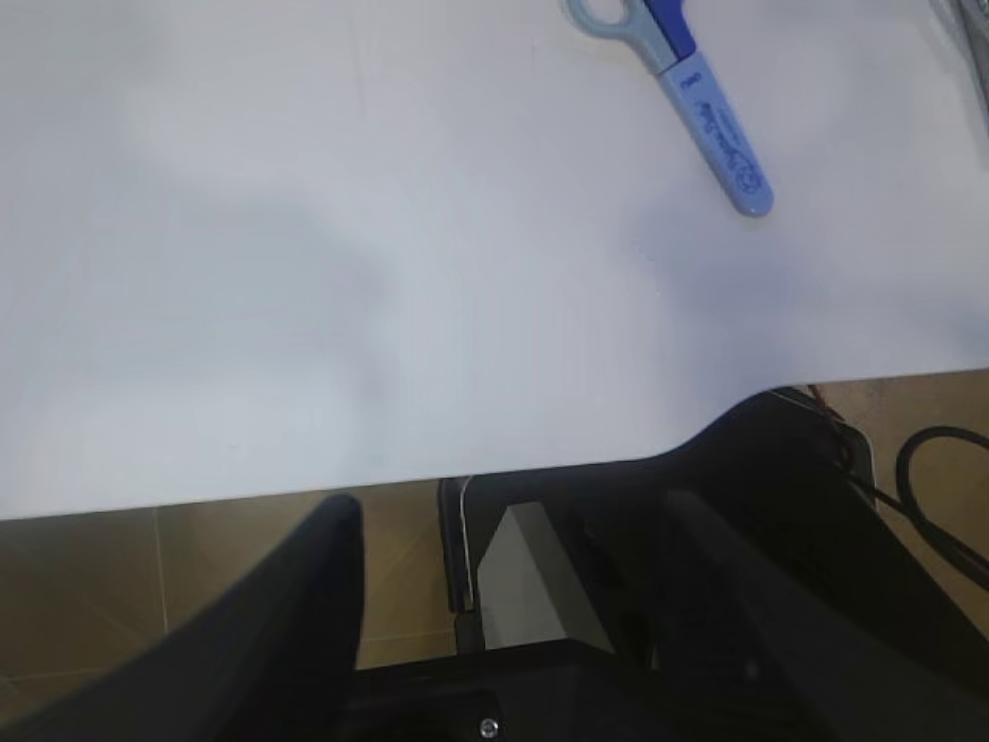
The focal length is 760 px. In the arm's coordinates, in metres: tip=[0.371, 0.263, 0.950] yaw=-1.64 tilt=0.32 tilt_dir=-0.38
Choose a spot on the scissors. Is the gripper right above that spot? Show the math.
Scissors: pixel (654, 30)
Spot straight below the gripper: (455, 396)
Offset right in the picture ≈ 0.075 m
Offset up in the picture ≈ 0.144 m
Picture right, in the arm's axes = (cos(yaw), sin(yaw)) = (cos(-1.64), sin(-1.64)) = (-0.069, -0.998)
Picture up, in the arm's axes = (-sin(yaw), cos(yaw)) = (0.998, -0.069)
Move = offset right × picture right + offset up × picture up = 0.075 × (-0.069, -0.998) + 0.144 × (0.998, -0.069) = (0.139, -0.085) m
Target = tip + move = (0.371, 0.263) + (0.139, -0.085) = (0.510, 0.178) m
Distance to move = √(0.139² + (-0.085)²) = 0.163 m
Lined up (within 0.02 m)? 0.163 ≥ 0.02, so no
